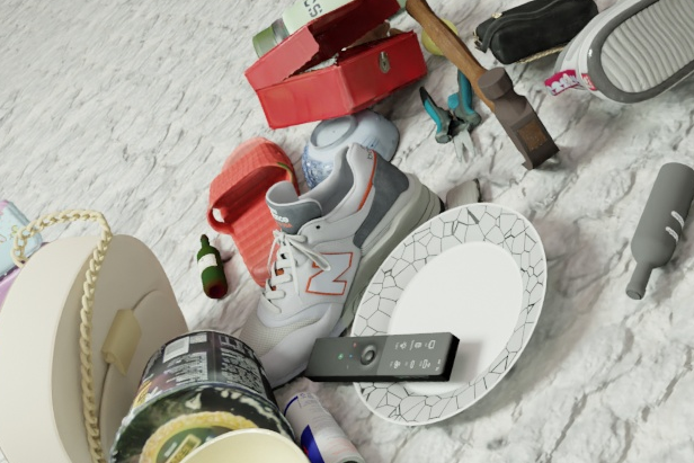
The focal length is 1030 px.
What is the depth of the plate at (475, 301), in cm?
80.2
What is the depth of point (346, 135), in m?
1.046
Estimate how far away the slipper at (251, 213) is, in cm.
107.9
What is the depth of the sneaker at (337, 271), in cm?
89.1
